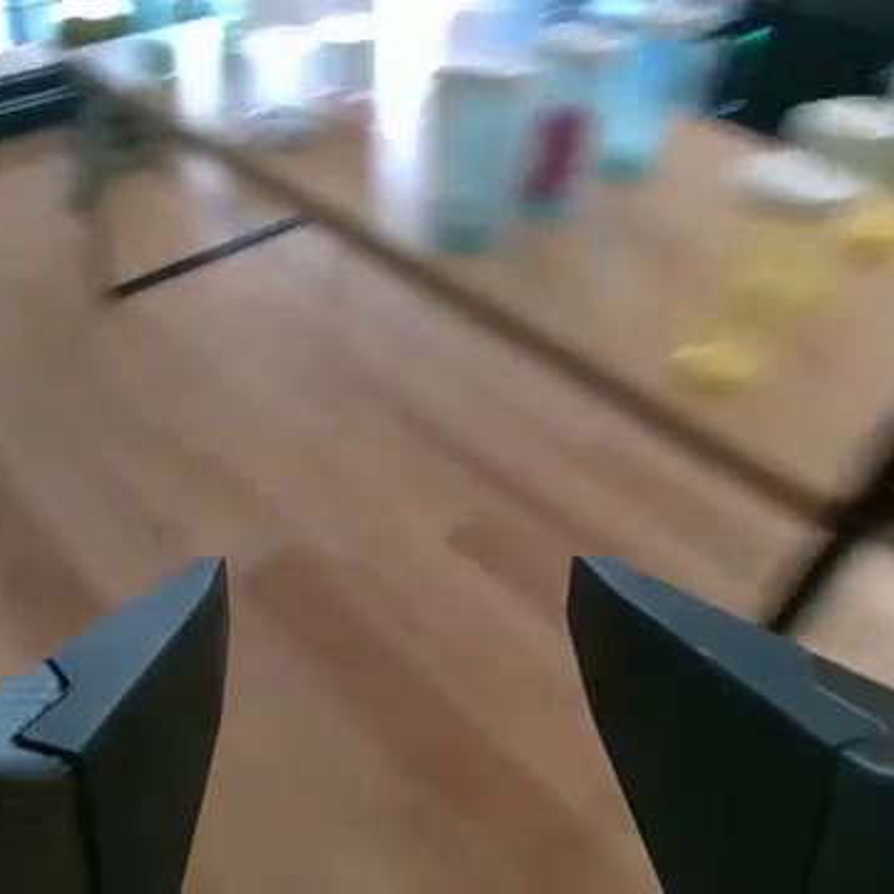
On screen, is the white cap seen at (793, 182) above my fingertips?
Yes
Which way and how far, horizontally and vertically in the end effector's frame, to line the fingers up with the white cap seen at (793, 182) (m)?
Right by 0.181 metres; up by 0.043 metres
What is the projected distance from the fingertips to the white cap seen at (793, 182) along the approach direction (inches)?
10.2 inches
